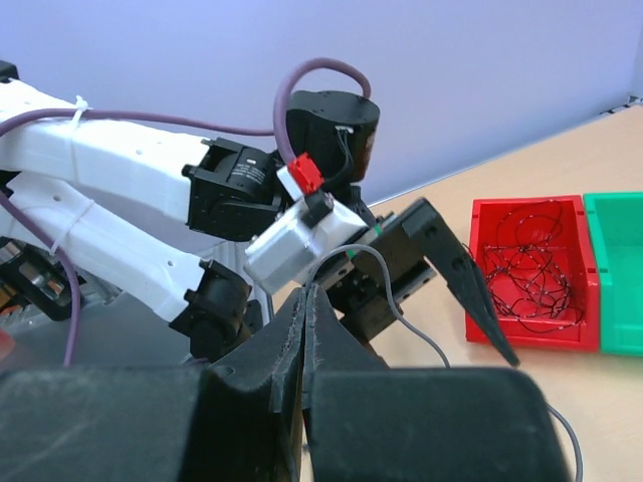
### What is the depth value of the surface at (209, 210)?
About 31.7 centimetres.

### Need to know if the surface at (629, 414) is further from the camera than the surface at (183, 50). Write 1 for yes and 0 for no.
0

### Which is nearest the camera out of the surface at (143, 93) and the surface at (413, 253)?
The surface at (413, 253).

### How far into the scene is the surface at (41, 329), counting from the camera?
About 62.8 centimetres.

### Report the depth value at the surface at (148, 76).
About 55.7 centimetres.

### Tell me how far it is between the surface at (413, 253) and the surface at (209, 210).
About 16.3 centimetres.

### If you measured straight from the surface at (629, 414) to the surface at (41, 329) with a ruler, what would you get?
About 77.5 centimetres.

